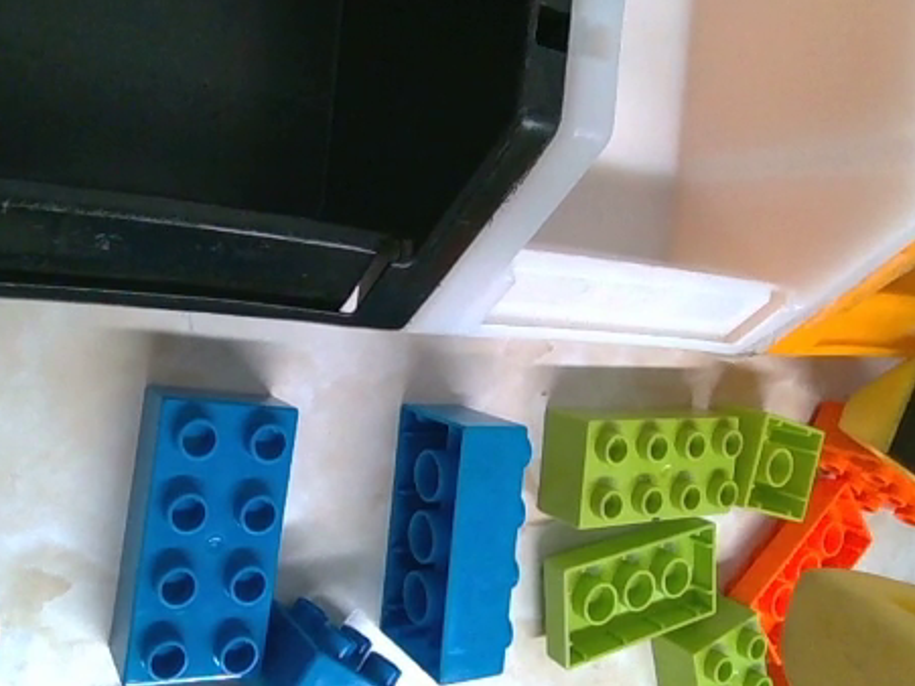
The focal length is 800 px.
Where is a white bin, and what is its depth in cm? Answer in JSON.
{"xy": [700, 122], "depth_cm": 24.9}
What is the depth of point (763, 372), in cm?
28.7
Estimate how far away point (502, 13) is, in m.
0.140
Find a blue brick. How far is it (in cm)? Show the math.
Location: (205, 528)
Opposite edges: (184, 682), (222, 392)
Size in pixels = √((222 − 184)² + (682 − 392)²) = 292 px
True size ≈ 6.5 cm
Distance from the camera = focal length × true size ÷ size in pixels = 800 × 6.5 ÷ 292 = 17.8 cm
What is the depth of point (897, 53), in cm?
19.0
